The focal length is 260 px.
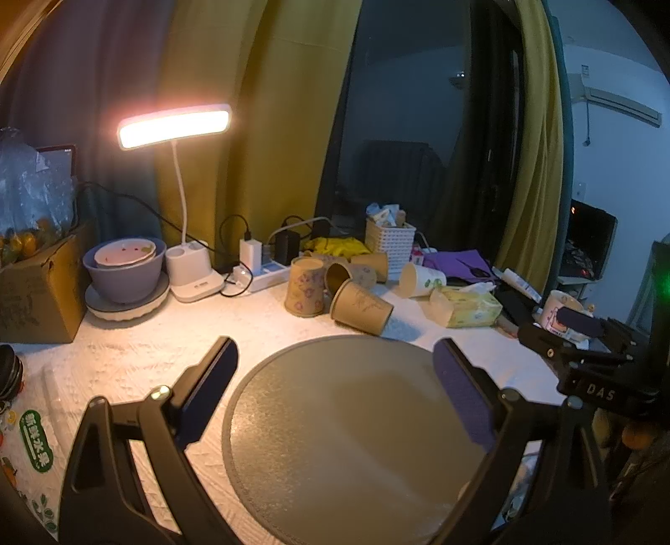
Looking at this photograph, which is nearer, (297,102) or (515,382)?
(515,382)

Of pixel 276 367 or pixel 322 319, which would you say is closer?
pixel 276 367

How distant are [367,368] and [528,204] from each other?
1135mm

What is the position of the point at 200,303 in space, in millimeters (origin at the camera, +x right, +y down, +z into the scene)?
(-234, 55, 408)

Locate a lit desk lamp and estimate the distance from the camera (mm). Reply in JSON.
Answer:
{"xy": [176, 126], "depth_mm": 239}

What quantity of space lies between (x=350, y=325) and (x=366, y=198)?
48.3 centimetres

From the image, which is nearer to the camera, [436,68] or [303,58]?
[303,58]

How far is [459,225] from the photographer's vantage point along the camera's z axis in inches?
47.21

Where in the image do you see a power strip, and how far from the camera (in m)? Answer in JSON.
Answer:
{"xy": [268, 273], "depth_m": 0.501}

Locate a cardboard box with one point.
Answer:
(38, 289)

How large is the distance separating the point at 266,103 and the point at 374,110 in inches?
15.84

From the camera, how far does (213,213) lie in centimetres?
44.5

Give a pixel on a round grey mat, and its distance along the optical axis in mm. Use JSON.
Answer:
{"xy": [356, 440], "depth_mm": 216}

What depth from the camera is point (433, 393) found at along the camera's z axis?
28.1 centimetres

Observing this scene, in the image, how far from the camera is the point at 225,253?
499mm

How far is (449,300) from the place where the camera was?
1.397 ft

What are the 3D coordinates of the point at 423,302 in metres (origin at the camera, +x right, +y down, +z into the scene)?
(0.187, 0.062, 0.510)

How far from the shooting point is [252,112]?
39.5 centimetres

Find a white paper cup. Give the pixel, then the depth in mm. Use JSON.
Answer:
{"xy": [421, 280], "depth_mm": 490}

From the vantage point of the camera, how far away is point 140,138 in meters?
0.22

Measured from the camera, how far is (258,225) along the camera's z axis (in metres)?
0.52

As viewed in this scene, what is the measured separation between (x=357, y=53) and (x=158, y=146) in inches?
22.26
